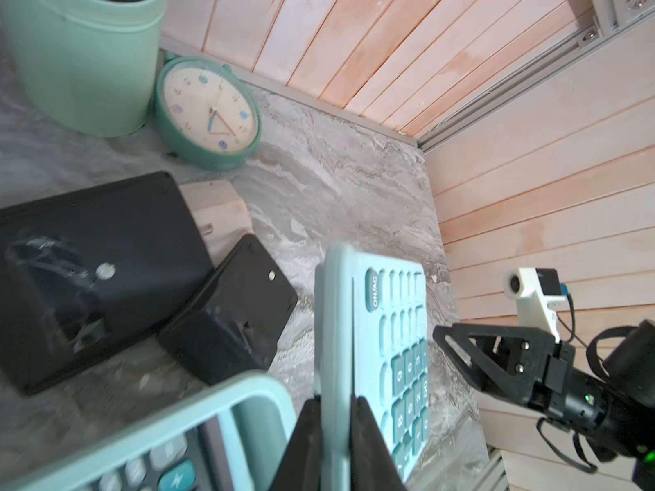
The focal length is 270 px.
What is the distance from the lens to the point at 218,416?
0.227 m

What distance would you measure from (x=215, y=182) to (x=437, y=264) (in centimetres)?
49.5

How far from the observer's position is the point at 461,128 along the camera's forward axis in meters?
0.666

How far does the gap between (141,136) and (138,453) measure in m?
0.300

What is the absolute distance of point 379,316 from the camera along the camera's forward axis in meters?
0.119

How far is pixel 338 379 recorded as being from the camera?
0.275ft

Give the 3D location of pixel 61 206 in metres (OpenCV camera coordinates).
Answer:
(-0.215, -0.030, 0.229)

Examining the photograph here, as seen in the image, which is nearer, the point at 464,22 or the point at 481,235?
the point at 464,22

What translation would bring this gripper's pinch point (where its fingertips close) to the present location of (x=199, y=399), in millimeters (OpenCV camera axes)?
(-83, 39, 81)

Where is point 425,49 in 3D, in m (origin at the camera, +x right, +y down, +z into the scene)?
(0.172, -0.320, 0.481)

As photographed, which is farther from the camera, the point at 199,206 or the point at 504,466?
the point at 504,466

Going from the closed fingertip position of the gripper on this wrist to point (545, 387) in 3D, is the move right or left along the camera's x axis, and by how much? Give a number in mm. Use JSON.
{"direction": "right", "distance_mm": 195}

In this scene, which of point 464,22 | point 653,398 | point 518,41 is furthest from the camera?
point 518,41

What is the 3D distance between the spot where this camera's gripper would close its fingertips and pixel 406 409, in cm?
6.5

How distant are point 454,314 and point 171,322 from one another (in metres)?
0.574

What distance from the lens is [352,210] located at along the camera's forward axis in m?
0.498

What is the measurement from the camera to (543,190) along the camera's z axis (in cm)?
55.2

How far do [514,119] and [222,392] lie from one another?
2.329 ft

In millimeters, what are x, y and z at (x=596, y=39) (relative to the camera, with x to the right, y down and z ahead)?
(459, -327, 462)

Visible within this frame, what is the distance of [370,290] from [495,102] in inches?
26.61

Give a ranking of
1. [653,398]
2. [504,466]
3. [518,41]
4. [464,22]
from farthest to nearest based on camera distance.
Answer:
[504,466]
[518,41]
[464,22]
[653,398]

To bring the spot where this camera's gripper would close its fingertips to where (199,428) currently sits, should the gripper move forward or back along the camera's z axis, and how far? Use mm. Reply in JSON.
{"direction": "forward", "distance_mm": 124}

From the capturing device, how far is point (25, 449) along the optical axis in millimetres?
220

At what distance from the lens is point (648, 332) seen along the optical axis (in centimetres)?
24.1

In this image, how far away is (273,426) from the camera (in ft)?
0.680

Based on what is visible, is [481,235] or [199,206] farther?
[481,235]

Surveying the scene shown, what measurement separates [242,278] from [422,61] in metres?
0.481
